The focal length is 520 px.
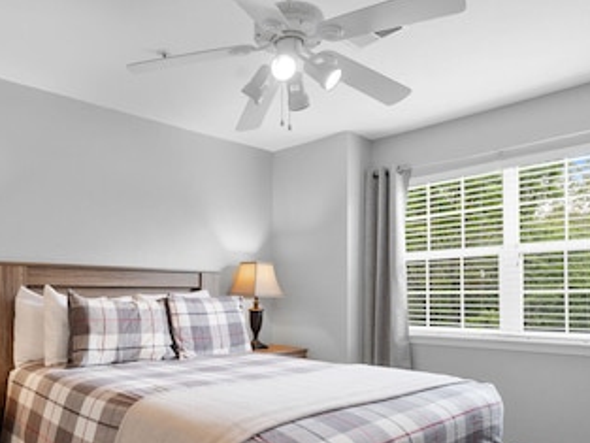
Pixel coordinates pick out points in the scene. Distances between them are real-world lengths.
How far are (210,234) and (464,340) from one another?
2.04 metres

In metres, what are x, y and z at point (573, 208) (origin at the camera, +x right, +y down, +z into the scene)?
(1.69, -0.05, 3.47)

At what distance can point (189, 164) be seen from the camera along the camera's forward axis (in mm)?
4000

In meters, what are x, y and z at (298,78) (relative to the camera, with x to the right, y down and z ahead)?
(0.00, -0.59, 2.33)

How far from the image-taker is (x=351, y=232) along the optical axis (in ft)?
13.6

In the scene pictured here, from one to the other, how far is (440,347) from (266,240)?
5.54 feet

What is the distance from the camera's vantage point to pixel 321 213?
432cm

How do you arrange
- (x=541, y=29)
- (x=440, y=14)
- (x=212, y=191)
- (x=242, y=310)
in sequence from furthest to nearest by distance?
(x=212, y=191)
(x=242, y=310)
(x=541, y=29)
(x=440, y=14)

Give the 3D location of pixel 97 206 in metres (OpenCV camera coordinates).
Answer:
(-1.34, -0.09, 3.37)

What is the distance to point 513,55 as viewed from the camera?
3.04 m

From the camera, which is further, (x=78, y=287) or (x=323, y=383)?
(x=78, y=287)

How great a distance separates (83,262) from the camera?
3244mm

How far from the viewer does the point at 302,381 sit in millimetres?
2150

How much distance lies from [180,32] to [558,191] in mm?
2512

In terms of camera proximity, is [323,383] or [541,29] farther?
[541,29]

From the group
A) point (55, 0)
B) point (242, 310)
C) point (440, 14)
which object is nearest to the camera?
point (440, 14)

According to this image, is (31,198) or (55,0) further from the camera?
(31,198)

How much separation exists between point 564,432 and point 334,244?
1985 mm

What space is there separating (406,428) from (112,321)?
5.63 ft

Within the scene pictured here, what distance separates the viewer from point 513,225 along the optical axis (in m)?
3.70

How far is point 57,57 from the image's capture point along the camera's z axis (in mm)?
2782

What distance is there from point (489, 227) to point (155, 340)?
242cm

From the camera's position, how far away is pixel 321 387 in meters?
2.01
